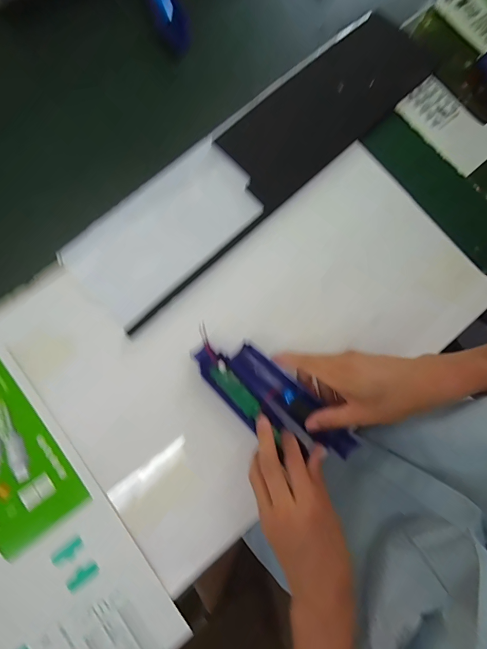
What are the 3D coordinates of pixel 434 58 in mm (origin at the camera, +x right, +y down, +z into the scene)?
(292, -408, 516)

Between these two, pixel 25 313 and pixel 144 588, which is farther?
pixel 25 313

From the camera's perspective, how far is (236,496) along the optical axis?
37.0cm

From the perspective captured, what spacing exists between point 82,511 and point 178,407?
0.144 m

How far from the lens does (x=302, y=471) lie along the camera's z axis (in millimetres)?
321

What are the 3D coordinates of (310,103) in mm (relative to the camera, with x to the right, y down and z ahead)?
(95, -315, 480)

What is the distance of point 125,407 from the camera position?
38.8 centimetres

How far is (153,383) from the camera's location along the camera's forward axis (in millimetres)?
396

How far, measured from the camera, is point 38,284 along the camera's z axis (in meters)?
0.413

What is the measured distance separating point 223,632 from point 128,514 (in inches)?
17.44

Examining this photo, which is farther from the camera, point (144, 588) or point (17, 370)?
point (17, 370)

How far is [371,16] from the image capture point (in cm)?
52.0

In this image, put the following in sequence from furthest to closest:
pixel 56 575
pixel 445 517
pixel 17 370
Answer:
pixel 17 370 → pixel 56 575 → pixel 445 517

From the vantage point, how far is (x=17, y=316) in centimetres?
40.0

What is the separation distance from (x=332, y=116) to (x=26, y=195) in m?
0.451

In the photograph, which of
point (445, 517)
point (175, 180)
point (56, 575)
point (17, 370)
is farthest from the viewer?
point (175, 180)

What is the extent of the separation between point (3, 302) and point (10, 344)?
0.055 m

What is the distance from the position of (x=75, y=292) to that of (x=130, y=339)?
9.0 cm

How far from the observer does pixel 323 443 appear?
14.62 inches

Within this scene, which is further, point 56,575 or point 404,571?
point 56,575

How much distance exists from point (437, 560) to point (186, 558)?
0.784 ft

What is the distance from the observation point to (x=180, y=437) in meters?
0.387

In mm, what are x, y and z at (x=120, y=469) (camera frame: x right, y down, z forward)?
(-136, 160, 372)
